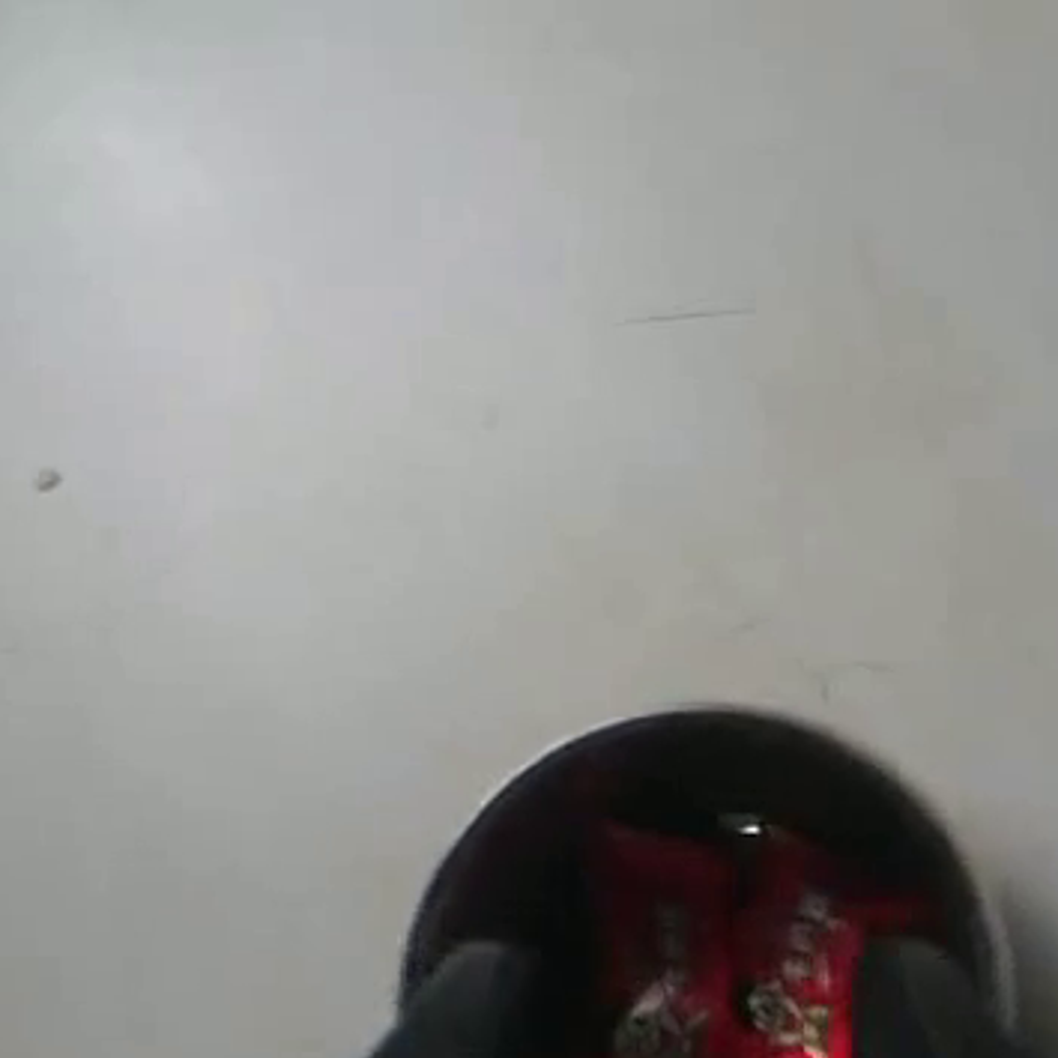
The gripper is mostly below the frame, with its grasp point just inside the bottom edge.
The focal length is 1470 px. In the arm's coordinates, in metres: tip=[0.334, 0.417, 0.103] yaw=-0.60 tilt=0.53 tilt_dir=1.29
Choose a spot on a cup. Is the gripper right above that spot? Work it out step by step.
Cup: at (930, 856)
Where the gripper would land: (797, 974)
Gap right in the image ~ 0.018 m
Gap up in the image ~ 0.016 m
Image right, in the arm's axes = (cos(yaw), sin(yaw)) = (cos(-0.60), sin(-0.60)) = (0.825, -0.565)
Image up, in the arm's axes = (-sin(yaw), cos(yaw)) = (0.565, 0.825)
Move = gap right * image right + gap up * image up = 0.018 * (0.825, -0.565) + 0.016 * (0.565, 0.825) = (0.024, 0.003) m
New position = tip + move = (0.334, 0.417) + (0.024, 0.003) = (0.358, 0.420) m
Distance to move = sqrt(0.024**2 + 0.003**2) = 0.024 m
Lined up (within 0.02 m)? 0.024 >= 0.02, so no
